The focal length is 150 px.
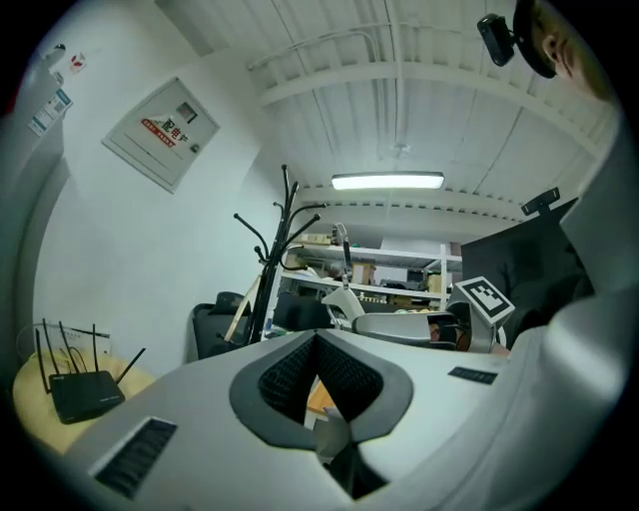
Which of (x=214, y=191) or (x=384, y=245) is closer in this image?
(x=214, y=191)

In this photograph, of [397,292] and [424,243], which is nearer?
[397,292]

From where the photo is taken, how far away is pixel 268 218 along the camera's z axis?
176.7 cm

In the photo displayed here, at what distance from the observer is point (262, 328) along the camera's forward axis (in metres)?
0.50

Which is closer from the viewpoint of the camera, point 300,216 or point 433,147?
point 433,147

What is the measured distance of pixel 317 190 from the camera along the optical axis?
97.36 inches

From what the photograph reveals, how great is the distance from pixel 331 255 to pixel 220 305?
5.397 ft

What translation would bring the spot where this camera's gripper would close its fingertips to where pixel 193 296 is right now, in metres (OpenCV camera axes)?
(-0.800, 0.248, 0.676)

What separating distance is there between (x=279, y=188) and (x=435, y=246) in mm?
4031

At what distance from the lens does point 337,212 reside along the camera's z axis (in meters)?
2.76

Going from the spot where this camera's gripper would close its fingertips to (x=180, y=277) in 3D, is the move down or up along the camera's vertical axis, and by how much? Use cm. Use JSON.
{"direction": "down", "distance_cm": 11.1}

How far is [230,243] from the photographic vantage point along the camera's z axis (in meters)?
1.20

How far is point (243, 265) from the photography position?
1376 millimetres

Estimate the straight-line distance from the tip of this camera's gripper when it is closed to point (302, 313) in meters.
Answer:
1.56

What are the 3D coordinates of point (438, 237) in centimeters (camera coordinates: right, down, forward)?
(218.2, -23.6, 225.0)

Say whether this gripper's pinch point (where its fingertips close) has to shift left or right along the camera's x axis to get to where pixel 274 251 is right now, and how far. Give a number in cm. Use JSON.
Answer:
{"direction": "left", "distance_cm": 16.9}

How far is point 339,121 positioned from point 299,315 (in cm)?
212.5

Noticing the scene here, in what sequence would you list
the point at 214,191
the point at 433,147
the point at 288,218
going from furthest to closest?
1. the point at 433,147
2. the point at 214,191
3. the point at 288,218

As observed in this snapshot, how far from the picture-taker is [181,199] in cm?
66.6

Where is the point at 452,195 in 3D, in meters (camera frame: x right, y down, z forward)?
(2.070, -0.840, 1.747)

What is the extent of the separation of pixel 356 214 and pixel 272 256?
2358mm

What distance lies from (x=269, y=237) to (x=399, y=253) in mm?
1586

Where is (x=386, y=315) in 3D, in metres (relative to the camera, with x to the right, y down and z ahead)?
(0.077, 0.072, 0.148)

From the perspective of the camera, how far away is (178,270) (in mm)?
692

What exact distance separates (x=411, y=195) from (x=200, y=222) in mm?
2635

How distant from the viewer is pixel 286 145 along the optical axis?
1.71 metres

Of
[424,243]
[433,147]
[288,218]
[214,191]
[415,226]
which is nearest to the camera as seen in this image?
[288,218]
